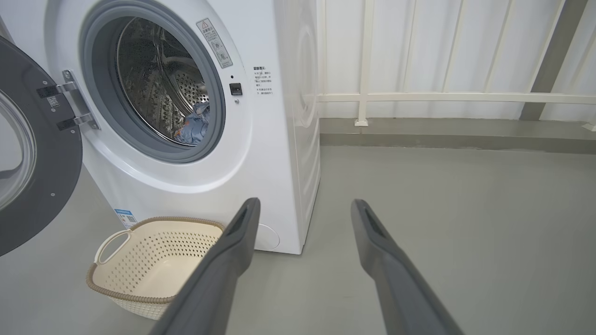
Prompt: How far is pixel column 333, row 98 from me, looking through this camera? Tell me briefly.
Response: Around 1208 millimetres.

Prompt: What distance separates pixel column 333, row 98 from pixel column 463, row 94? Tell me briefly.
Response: Roughly 627 millimetres.

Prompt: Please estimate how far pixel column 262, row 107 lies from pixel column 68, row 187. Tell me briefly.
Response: It's about 493 millimetres.

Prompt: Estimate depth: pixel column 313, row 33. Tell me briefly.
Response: Looks like 608 millimetres.

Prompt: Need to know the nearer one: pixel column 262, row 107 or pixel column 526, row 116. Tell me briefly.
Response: Pixel column 262, row 107 is in front.

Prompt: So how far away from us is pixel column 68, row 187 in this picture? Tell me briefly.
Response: Roughly 510 millimetres from the viewpoint.

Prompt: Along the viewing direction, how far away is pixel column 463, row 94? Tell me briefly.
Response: Roughly 1098 millimetres from the viewpoint.

